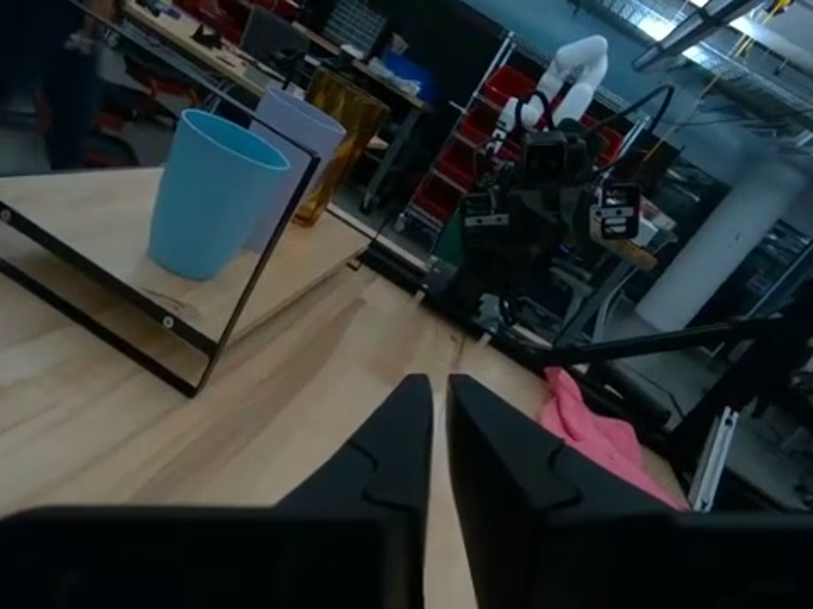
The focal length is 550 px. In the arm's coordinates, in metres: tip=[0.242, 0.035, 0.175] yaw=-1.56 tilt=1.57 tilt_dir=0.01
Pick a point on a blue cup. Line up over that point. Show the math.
Blue cup: at (226, 170)
Spot straight below the gripper: below the picture
Gap right in the picture ≈ -0.111 m
Gap up in the picture ≈ 0.263 m
Picture right, in the arm's axes = (cos(yaw), sin(yaw)) = (cos(-1.56), sin(-1.56)) = (0.011, -1.000)
Picture up, in the arm's axes = (-sin(yaw), cos(yaw)) = (1.000, 0.011)
Move = gap right * picture right + gap up * picture up = -0.111 * (0.011, -1.000) + 0.263 * (1.000, 0.011) = (0.262, 0.114) m
Goal = tip + move = (0.242, 0.035) + (0.262, 0.114) = (0.504, 0.149) m
Length of the move = sqrt(0.262^2 + 0.114^2) = 0.286 m
Already lined up (within 0.02 m)? 0.286 >= 0.02, so no
